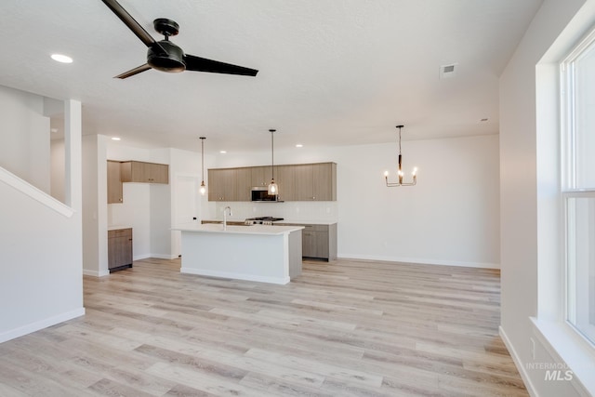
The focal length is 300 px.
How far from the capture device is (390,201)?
21.8 feet

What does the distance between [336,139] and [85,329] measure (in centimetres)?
517

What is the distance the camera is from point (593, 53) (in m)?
1.66

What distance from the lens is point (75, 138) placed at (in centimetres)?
385

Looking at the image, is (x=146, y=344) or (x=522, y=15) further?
(x=146, y=344)

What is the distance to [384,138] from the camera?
6.23 metres

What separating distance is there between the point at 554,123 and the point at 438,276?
392 cm

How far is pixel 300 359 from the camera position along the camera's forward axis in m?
2.66

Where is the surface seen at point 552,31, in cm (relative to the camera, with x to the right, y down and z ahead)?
(154, -101, 179)

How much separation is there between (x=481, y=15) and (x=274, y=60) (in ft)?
5.31

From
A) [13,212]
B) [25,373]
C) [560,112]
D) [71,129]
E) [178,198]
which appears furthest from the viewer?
[178,198]

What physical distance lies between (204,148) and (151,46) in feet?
18.5

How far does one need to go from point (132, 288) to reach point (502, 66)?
18.7 ft

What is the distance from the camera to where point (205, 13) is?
1998mm

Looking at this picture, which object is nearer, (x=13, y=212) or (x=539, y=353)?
(x=539, y=353)

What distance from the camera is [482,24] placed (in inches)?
85.1

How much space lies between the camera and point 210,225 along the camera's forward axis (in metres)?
6.22

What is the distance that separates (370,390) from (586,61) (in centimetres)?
257

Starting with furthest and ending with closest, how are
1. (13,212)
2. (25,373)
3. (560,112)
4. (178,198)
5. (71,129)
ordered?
(178,198) → (71,129) → (13,212) → (25,373) → (560,112)

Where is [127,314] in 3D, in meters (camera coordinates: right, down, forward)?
(-2.13, 1.46, 3.72)

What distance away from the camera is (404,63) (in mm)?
2773

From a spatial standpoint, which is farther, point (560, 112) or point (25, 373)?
point (25, 373)

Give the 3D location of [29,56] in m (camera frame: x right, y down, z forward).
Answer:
(-2.37, -1.26, 2.62)
